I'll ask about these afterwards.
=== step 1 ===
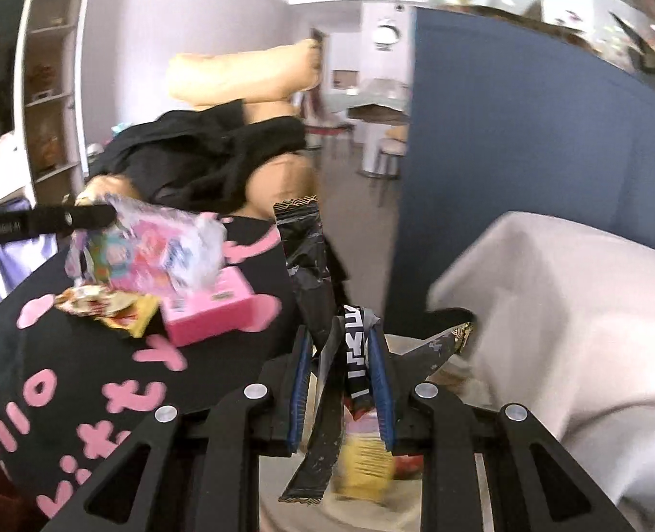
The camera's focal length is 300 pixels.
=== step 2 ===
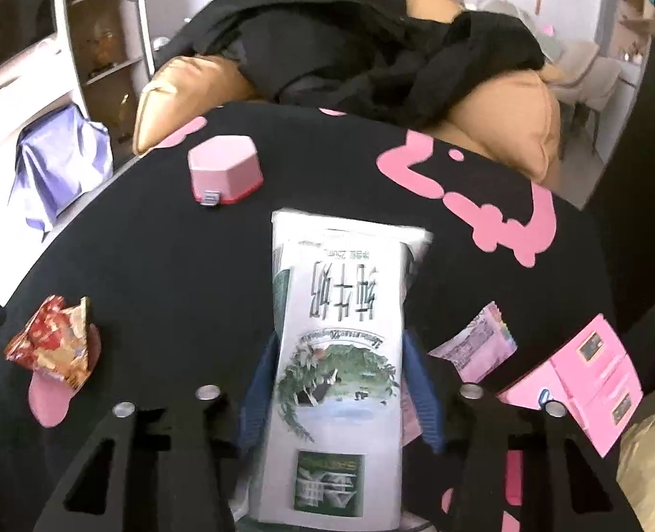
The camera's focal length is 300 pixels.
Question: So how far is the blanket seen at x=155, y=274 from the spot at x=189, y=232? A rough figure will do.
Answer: 5 centimeters.

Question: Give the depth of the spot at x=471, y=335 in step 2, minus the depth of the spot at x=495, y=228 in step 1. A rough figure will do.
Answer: -21 centimeters.

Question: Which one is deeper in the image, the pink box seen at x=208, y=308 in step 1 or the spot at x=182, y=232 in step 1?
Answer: The pink box seen at x=208, y=308 in step 1.

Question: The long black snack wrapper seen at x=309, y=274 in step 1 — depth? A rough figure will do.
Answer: 11 centimeters.

